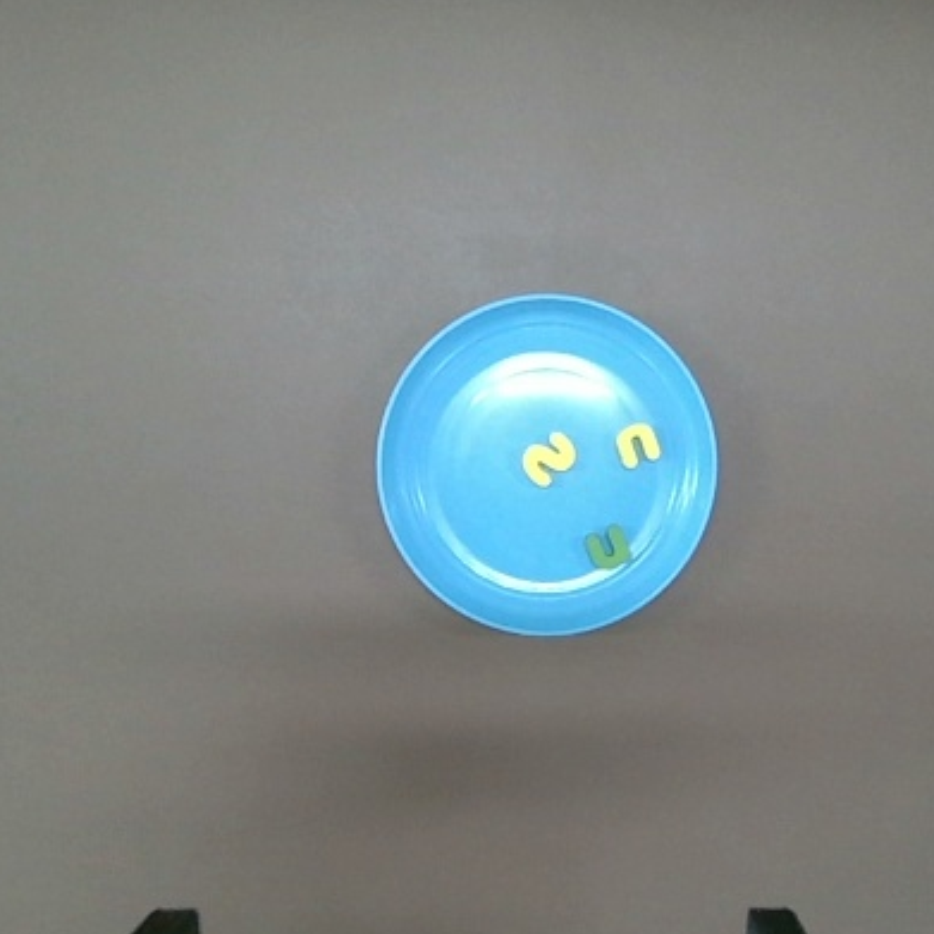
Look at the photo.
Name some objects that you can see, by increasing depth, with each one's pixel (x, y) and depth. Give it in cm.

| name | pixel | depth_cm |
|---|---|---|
| yellow letter | [627, 440] | 55.0 |
| blue plate | [548, 462] | 55.1 |
| yellow letter | [557, 455] | 55.1 |

